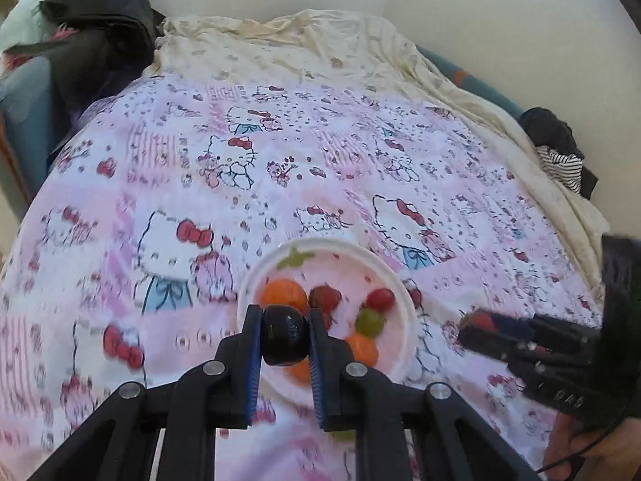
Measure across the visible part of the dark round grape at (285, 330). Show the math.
Real size ≈ 2.6 cm
Edges: (285, 305), (285, 366)
Size in the image = 366 - 305 = 61 px
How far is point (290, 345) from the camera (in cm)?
10.6
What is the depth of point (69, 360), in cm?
18.2
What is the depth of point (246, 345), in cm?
9.0
